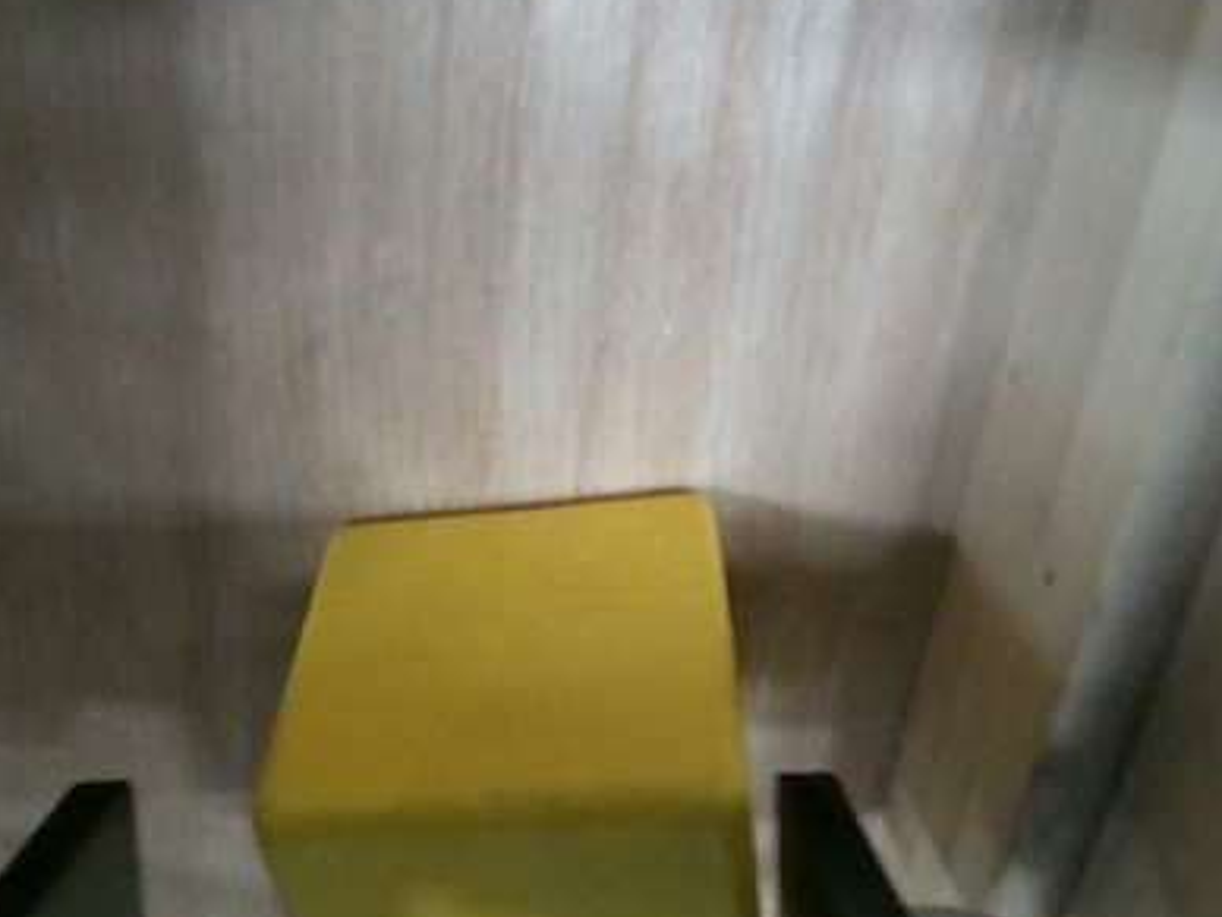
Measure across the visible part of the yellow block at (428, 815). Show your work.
True size: about 5.1 cm
Edges: (256, 831), (749, 786)
Size in the image = sqrt((749 - 256)^2 + (831 - 786)^2) = 495 px
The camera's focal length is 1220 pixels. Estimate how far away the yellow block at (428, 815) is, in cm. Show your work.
Distance = focal length * true size / size in the image = 1220 * 5.1 / 495 = 12.6 cm
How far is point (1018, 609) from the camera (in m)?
0.147
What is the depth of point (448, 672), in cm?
14.1
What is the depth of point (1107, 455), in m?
0.129
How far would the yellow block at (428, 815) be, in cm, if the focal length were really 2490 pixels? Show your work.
Distance = focal length * true size / size in the image = 2490 * 5.1 / 495 = 25.7 cm
